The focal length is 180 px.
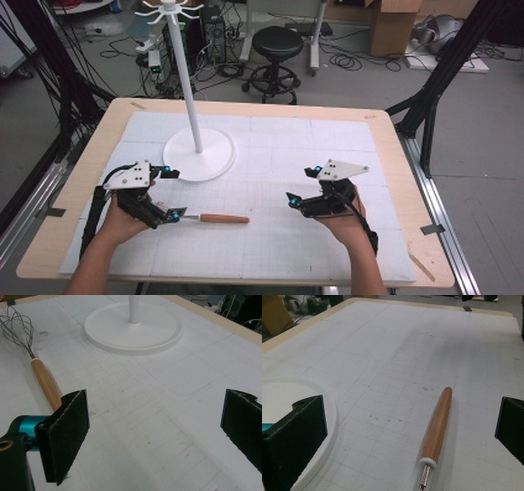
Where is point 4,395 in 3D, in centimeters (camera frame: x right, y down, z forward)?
(-17.8, 0.4, 25.5)

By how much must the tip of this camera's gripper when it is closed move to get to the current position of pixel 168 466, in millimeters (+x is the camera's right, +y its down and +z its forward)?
(27, 71, 74)

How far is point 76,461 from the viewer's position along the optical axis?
0.19 meters

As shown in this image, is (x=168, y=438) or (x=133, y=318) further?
(x=133, y=318)

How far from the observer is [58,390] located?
0.26 m

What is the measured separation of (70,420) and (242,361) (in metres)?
0.32

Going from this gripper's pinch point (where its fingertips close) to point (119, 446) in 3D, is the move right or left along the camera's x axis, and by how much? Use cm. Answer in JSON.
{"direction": "left", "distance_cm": 2.5}

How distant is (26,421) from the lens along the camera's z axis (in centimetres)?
7.6

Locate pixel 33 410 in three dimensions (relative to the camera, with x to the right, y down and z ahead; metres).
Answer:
(-0.129, 0.023, 0.237)

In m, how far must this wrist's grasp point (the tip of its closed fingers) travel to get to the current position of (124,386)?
0.16

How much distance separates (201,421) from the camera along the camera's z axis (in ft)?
0.73

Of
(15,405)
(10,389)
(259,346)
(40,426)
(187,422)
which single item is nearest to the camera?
(40,426)

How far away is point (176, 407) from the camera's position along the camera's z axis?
238 mm

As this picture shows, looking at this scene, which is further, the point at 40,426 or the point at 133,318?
the point at 133,318

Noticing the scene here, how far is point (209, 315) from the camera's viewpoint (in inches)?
16.96

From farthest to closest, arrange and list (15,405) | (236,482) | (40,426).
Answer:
(15,405) > (236,482) > (40,426)

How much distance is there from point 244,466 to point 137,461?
113mm

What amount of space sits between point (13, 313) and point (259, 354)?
54.0 centimetres

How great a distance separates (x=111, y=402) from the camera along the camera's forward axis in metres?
0.24

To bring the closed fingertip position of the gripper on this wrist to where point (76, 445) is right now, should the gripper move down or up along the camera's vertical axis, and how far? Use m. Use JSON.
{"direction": "down", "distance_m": 0.018}

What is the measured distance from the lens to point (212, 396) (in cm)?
25.0

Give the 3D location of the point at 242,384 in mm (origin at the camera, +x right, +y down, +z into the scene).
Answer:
(172, -13, 267)

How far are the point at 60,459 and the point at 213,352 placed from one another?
0.33 meters

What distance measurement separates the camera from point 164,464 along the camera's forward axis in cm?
18.7

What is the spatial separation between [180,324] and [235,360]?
0.443ft

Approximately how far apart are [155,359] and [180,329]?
106mm
